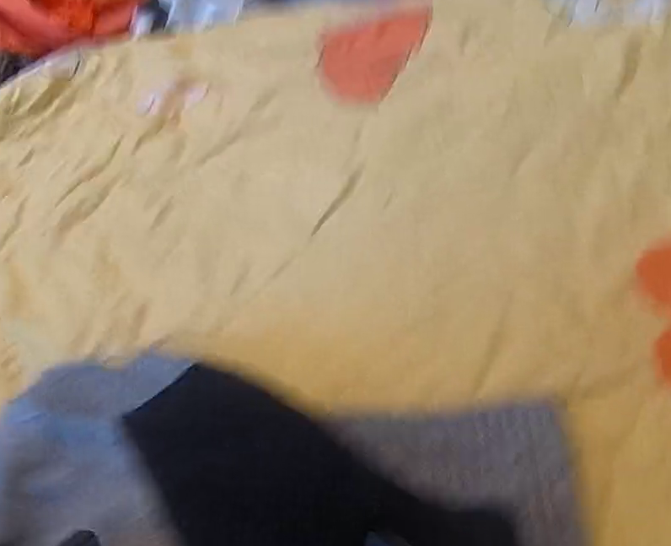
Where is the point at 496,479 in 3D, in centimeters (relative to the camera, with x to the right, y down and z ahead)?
(4.3, 5.1, 15.3)

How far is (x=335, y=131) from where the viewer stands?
0.362 m

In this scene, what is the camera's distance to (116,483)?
16.1 cm

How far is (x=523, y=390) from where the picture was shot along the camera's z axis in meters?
0.187

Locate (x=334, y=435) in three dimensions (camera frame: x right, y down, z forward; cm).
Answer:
(0.0, 4.3, 16.3)

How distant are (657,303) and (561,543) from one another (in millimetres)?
102

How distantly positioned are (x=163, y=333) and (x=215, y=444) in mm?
113

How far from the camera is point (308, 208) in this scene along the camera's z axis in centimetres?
30.9

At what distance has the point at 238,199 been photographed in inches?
13.17

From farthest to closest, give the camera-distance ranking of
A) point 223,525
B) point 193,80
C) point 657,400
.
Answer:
1. point 193,80
2. point 657,400
3. point 223,525

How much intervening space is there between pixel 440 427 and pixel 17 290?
272mm

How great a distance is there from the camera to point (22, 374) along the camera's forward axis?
271mm

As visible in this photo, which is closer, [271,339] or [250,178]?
[271,339]

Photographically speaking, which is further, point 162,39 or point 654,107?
point 162,39

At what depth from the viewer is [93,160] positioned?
0.438 metres

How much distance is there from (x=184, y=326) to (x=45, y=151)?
0.328 m

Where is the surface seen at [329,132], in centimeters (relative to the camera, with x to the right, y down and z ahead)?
(-0.2, -8.2, 36.3)

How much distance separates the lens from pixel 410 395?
0.199 m

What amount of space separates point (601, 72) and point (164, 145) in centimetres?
28.6

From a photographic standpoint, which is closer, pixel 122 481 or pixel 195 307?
pixel 122 481

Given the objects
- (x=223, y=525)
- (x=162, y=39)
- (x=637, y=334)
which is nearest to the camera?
(x=223, y=525)

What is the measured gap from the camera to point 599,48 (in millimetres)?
355

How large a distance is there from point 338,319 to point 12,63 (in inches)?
27.67
